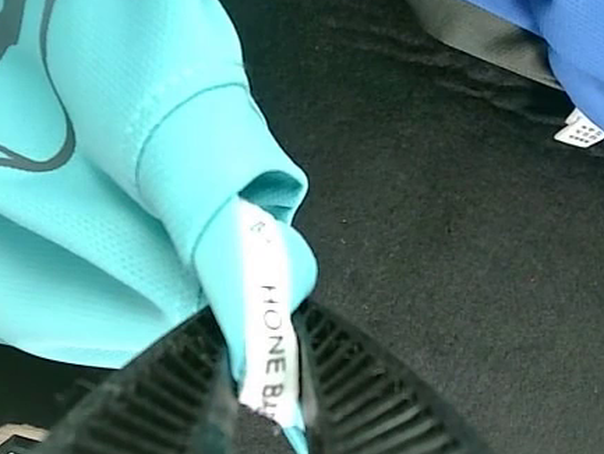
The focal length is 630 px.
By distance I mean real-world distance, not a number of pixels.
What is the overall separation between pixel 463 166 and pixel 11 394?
217 millimetres

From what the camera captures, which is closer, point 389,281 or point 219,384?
point 219,384

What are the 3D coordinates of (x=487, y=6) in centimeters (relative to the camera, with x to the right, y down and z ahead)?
(6.4, -7.6, 21.9)

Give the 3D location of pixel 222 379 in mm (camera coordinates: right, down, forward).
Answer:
(-14, 26, 109)

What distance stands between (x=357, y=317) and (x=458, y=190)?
0.232 feet

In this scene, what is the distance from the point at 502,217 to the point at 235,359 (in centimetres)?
19.3

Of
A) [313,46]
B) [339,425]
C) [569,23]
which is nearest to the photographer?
[339,425]

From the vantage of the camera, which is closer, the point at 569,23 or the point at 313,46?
the point at 569,23

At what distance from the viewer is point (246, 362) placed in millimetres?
113

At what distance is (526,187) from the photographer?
275mm

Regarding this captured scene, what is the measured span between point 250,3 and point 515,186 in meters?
0.135

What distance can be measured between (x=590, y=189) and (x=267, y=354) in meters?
0.213

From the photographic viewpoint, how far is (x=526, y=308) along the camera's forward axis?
289 millimetres

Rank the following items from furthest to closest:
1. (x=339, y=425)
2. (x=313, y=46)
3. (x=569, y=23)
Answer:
(x=313, y=46) → (x=569, y=23) → (x=339, y=425)

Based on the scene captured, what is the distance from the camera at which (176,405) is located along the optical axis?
0.323ft

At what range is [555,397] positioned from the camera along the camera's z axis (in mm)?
302

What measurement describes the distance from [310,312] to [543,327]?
0.667 ft

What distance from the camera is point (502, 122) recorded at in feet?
0.874

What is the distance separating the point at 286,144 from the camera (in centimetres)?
26.0

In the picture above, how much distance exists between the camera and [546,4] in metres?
0.200

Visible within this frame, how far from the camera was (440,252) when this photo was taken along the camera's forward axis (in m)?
0.279

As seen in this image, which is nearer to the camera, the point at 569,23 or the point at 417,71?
the point at 569,23

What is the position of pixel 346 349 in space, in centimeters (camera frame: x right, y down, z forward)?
(0.8, 2.1, 11.0)
